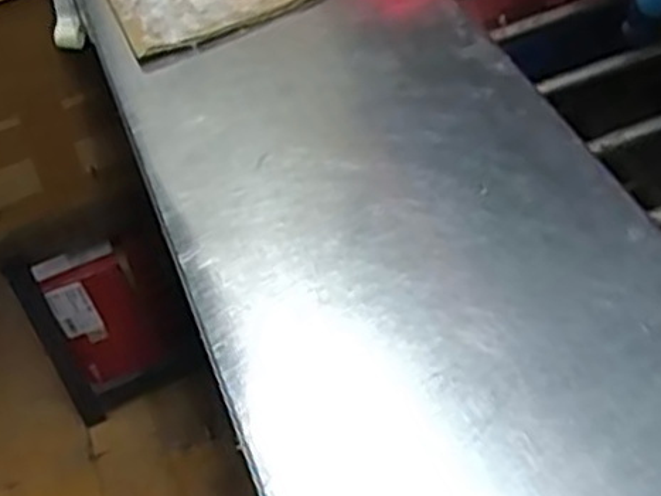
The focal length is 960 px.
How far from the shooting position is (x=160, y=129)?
59.6cm

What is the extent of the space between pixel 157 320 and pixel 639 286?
919mm

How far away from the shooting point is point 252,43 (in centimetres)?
65.3

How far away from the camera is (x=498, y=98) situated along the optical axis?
0.58 meters

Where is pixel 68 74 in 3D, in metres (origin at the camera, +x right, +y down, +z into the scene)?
(-0.264, -0.175, 0.953)

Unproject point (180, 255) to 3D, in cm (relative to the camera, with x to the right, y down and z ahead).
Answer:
(-8.2, 0.4, 52.2)

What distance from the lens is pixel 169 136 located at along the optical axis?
0.59 meters

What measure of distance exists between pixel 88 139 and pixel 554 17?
54.0 cm

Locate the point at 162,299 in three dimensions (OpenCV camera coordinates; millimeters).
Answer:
(-226, 69, 1281)

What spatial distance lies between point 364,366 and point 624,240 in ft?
0.49

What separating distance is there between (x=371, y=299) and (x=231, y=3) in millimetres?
278

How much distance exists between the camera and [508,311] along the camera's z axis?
0.48 m

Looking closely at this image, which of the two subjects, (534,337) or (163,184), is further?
(163,184)

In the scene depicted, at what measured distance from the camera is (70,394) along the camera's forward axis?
1.39 m

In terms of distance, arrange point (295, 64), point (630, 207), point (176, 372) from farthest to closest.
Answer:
point (176, 372)
point (295, 64)
point (630, 207)

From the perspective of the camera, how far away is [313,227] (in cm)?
52.8

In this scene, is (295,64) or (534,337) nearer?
(534,337)

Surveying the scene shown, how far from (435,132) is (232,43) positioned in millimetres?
169

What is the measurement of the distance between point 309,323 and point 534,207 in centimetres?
13.9

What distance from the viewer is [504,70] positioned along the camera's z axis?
600mm

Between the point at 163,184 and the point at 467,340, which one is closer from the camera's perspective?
the point at 467,340

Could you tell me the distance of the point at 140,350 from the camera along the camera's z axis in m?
1.34

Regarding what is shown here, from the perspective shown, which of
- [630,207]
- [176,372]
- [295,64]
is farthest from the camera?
[176,372]
